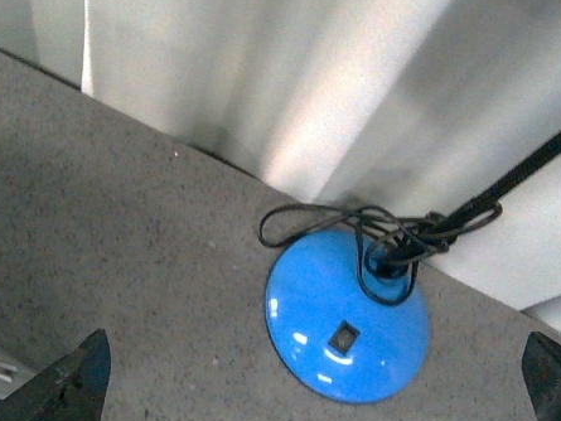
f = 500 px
Q1. Please compute the straight-line distance between the surface at column 88, row 372 and the surface at column 406, row 334.
A1. ~13.1 inches

Q2. Say how far the surface at column 494, row 202 is from the surface at column 168, row 334.
A2. Straight line: 9.0 inches.

Q3. I'm trying to figure out if the surface at column 237, row 170 or the surface at column 13, row 227 is closer to the camera. Which?
A3. Should be the surface at column 13, row 227.

Q4. how far is the surface at column 13, row 227 from the surface at column 237, row 170 in real life
A4. Roughly 7.1 inches in a straight line.

Q5. Would the surface at column 168, row 334 be more than 7 inches from the camera in this shot?
A5. Yep.

Q6. Is the distance from the camera to the surface at column 32, row 107 greater than the distance to the surface at column 494, row 202?
A6. Yep.

Q7. How far does the surface at column 406, row 334 lie from the point of view of this shot?
A7. It's about 15.1 inches away.

